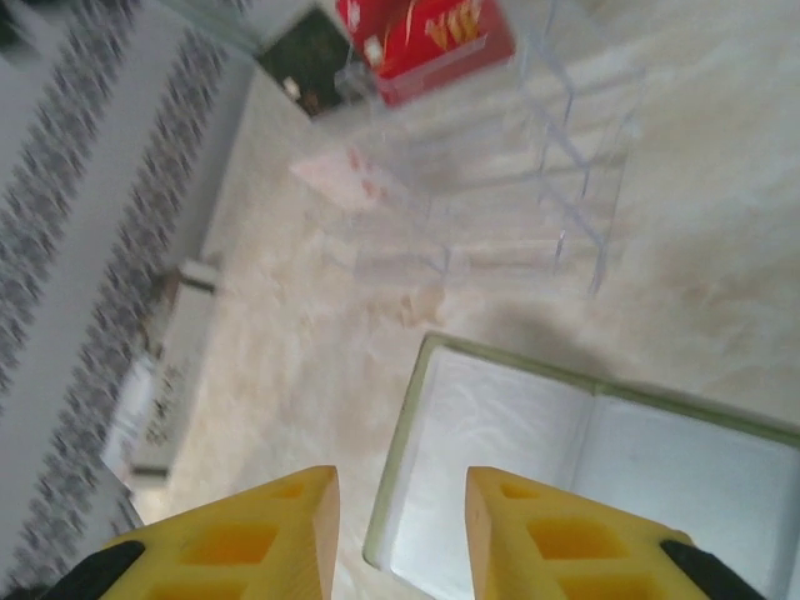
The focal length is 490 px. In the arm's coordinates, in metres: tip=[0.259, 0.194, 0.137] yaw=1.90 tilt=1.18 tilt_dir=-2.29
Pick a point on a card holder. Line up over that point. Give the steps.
Card holder: at (600, 469)
Where the gripper would land: (679, 515)
Gap right in the image ≈ -0.023 m
Gap up in the image ≈ 0.017 m
Image right, in the arm's axes = (cos(yaw), sin(yaw)) = (cos(1.90), sin(1.90)) = (-0.323, 0.946)
Image up, in the arm's axes = (-sin(yaw), cos(yaw)) = (-0.946, -0.323)
Move = gap right * image right + gap up * image up = -0.023 * (-0.323, 0.946) + 0.017 * (-0.946, -0.323) = (-0.009, -0.027) m
Goal = tip + move = (0.259, 0.194) + (-0.009, -0.027) = (0.250, 0.167) m
Distance to move = sqrt((-0.009)^2 + (-0.027)^2) = 0.028 m
Lined up before the move (within 0.02 m)? 0.028 >= 0.02, so no
